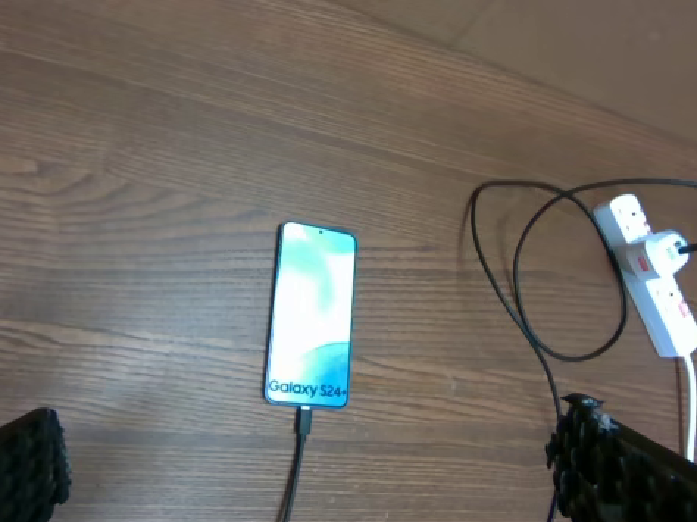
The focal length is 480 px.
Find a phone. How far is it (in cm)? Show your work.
Pixel: (312, 306)
Opposite edges: (306, 404), (315, 226)
Size in pixels = √((315 − 306)² + (404 − 226)²) = 178 px
True size ≈ 15.6 cm
Distance from the camera = focal length × true size / size in pixels = 480 × 15.6 / 178 = 42.1 cm
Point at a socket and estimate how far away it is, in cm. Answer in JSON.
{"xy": [658, 299], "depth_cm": 57.4}
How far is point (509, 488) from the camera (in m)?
0.464
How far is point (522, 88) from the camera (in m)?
0.608
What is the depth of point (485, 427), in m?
0.470
